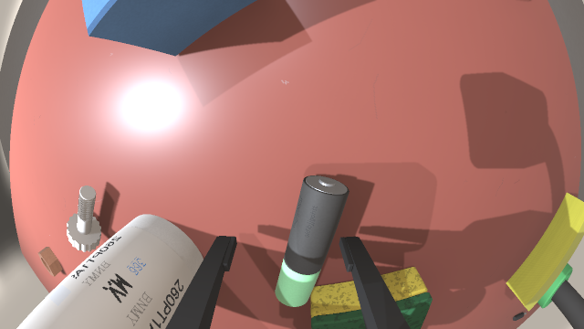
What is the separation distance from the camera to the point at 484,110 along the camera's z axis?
2.96 inches

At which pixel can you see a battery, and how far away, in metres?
(310, 238), 0.078 metres

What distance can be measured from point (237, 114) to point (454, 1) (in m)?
0.119

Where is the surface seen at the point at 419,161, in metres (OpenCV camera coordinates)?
(0.057, -0.001, 0.085)

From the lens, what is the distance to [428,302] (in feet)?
0.249

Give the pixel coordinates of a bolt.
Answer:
(84,230)

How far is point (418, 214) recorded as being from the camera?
9.3 centimetres

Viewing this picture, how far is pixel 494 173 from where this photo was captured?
8.4 cm

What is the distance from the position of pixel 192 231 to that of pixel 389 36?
132 mm

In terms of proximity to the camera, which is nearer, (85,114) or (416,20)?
(416,20)

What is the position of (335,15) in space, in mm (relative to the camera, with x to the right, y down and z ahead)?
(17, -60, 70)

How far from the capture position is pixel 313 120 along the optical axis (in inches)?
3.29

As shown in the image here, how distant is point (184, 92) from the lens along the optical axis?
8.3 centimetres

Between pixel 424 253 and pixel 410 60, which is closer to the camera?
pixel 410 60

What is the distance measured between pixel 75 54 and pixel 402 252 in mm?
239

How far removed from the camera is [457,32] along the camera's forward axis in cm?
6.6

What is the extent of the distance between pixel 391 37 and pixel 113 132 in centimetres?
14.5

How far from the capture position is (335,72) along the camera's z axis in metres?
0.078
